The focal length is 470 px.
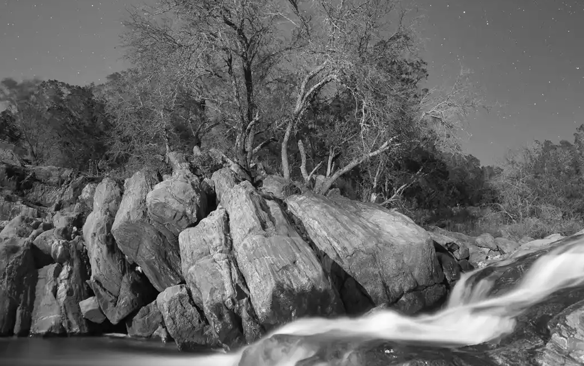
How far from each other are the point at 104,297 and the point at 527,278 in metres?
10.9

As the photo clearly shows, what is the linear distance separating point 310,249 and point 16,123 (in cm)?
3868

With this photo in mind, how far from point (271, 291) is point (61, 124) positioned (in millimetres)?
27953

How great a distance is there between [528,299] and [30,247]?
12474 millimetres

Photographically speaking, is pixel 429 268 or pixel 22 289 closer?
pixel 429 268

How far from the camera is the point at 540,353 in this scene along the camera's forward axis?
17.5ft

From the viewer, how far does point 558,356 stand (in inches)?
203

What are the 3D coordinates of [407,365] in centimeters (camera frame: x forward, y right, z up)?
(588, 146, -222)

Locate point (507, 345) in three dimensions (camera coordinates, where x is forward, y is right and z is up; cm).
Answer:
(578, 274, -205)

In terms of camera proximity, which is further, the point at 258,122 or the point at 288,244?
the point at 258,122

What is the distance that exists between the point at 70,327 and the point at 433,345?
1036cm

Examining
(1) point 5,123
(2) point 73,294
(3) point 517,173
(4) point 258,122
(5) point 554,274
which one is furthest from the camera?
(1) point 5,123

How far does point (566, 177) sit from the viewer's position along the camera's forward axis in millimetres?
32151

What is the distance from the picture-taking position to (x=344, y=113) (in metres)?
23.2

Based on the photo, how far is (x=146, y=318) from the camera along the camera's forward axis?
13811mm

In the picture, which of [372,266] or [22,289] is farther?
[22,289]

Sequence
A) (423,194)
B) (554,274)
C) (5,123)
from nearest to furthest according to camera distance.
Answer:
(554,274)
(423,194)
(5,123)

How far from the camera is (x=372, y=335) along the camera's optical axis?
27.6ft

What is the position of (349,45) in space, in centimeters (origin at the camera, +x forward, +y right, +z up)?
(1849, 242, 566)

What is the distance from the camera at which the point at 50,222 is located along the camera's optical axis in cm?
1575

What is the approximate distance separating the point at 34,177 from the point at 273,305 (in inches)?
538

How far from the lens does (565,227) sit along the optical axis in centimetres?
2370

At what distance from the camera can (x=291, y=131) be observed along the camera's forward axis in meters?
18.8
